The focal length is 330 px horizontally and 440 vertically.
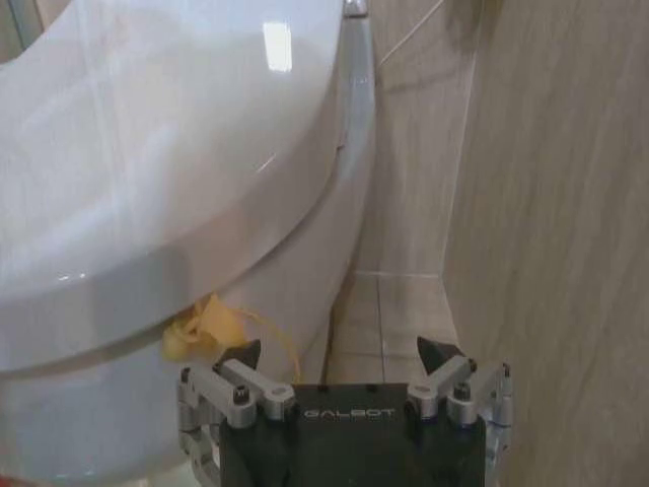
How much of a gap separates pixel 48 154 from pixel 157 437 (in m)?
0.188

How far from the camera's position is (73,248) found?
0.591 feet

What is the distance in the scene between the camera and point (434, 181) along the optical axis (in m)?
0.793

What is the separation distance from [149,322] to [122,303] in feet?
0.056

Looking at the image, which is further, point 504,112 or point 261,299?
point 504,112

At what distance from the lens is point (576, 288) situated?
37.8 centimetres

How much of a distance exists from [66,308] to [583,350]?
0.471m

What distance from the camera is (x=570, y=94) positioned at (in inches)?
16.04

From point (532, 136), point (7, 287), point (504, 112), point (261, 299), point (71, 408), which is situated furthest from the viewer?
point (504, 112)

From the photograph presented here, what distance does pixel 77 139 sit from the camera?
0.264m

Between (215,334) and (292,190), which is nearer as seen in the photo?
(215,334)

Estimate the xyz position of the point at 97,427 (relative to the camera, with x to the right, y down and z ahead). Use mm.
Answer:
(-141, 83, 196)

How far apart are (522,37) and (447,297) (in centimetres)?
47.4

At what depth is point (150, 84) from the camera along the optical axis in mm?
309

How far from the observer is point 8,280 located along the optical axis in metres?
0.165

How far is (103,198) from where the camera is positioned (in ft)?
0.688

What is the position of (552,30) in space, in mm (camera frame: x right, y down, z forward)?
(313, -226, 453)
